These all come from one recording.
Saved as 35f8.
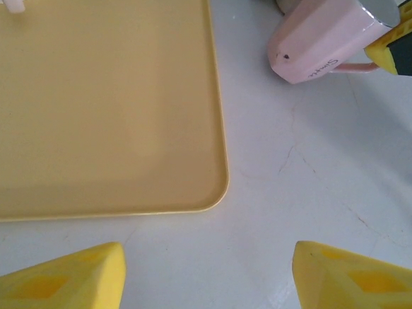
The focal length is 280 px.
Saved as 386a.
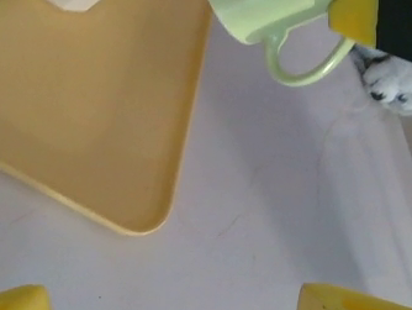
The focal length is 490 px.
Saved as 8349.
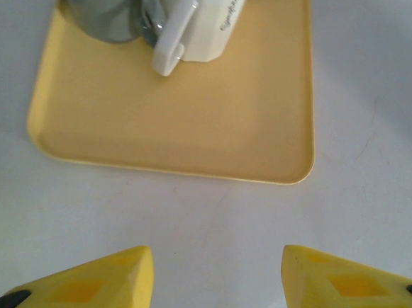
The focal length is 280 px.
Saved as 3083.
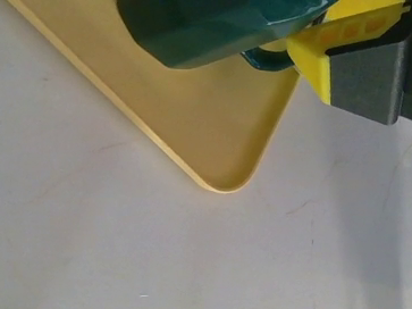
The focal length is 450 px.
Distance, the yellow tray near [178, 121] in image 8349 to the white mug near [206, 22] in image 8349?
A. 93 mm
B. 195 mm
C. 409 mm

A

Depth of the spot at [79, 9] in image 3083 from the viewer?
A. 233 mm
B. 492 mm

A

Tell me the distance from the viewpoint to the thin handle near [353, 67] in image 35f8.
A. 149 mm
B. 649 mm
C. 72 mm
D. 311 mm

D

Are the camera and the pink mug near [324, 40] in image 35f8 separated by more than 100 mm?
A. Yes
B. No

A

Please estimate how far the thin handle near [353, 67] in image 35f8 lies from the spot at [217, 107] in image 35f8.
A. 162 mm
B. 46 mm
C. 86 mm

A

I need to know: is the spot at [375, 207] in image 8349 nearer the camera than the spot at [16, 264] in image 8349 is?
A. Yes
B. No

B

